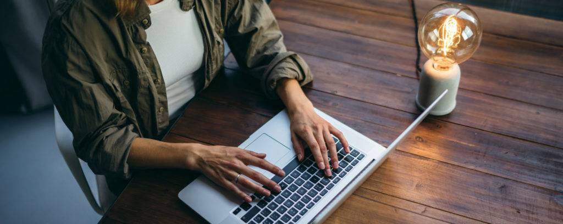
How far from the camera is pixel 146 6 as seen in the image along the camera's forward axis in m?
0.98

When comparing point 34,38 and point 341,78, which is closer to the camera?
point 341,78

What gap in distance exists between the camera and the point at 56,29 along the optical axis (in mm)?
898

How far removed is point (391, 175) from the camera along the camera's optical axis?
954 mm

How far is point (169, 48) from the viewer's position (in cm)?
108

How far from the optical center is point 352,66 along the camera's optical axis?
4.02 feet

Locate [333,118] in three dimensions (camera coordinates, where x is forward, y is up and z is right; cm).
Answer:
(107, -2, 12)

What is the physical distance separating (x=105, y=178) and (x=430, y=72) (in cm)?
84

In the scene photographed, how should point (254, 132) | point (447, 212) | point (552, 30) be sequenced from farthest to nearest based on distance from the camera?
point (552, 30), point (254, 132), point (447, 212)

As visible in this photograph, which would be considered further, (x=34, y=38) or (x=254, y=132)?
(x=34, y=38)

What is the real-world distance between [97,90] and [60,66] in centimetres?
8

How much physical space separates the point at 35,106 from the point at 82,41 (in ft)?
4.73

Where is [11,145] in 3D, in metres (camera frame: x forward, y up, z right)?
(2.05, -0.15, -1.20)

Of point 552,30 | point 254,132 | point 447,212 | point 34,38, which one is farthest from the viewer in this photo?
point 34,38

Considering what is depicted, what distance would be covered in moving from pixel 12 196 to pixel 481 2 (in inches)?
76.0

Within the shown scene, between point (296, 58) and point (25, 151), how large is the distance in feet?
4.89

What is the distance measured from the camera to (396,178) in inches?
37.3

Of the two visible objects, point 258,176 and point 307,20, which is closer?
point 258,176

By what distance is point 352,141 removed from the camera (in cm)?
100

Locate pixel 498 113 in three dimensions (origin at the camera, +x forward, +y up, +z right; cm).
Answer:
(108, 0, 51)

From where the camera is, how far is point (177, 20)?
3.55ft

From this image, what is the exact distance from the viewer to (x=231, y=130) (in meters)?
1.06

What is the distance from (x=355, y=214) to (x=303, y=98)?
0.32 metres
